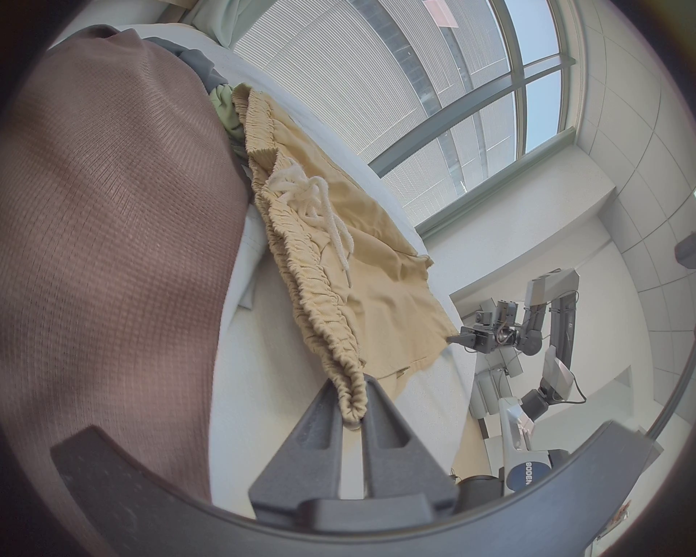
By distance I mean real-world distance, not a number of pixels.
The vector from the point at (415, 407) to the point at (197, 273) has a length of 9.9in.
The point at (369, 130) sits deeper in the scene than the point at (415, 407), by 37.6in.
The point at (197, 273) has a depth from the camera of 2.7in.
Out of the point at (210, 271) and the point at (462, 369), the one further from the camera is the point at (462, 369).
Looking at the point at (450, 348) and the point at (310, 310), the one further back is the point at (450, 348).
